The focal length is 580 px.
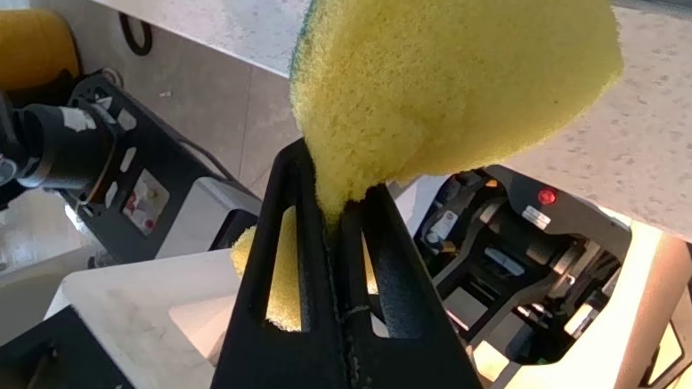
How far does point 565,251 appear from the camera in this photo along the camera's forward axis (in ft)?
3.491

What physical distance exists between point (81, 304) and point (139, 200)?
1.021 feet

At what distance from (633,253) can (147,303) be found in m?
0.806

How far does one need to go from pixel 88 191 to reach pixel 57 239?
2628 millimetres

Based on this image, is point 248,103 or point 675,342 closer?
point 675,342

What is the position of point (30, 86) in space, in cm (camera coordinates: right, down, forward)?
(-118.5, -40.6, 201.2)

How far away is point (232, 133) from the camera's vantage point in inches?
70.43

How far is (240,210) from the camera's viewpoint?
0.523 metres

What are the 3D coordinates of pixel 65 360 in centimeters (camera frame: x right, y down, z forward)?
(-13.7, 8.2, 26.5)

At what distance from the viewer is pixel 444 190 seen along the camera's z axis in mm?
1118

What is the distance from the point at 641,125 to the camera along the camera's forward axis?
0.298m

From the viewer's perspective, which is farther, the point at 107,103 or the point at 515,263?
the point at 515,263

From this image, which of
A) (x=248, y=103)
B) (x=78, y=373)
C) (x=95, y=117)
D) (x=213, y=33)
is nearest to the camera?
(x=78, y=373)

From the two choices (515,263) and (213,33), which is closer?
(213,33)

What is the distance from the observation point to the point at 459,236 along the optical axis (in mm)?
1138

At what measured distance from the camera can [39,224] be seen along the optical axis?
300.8 cm

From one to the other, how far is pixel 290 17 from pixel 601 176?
0.226m

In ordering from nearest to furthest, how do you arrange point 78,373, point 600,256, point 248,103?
point 78,373
point 600,256
point 248,103

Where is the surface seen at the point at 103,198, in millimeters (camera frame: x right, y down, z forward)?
(-265, 4, 600)

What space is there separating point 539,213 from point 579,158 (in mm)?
726

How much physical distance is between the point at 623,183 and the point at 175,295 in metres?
0.254

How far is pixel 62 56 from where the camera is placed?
212.4cm

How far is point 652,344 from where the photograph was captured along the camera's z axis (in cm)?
96.9
